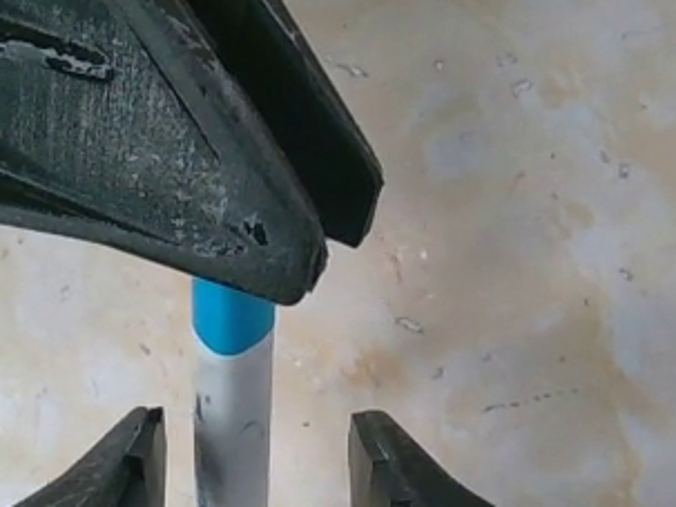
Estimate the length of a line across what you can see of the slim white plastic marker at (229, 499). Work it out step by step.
Actual span ≈ 1.2 cm
Opposite edges: (197, 499), (266, 499)
Apparent span = 266 − 197 = 69 px
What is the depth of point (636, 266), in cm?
18.8
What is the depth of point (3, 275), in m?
0.248
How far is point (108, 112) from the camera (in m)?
0.107
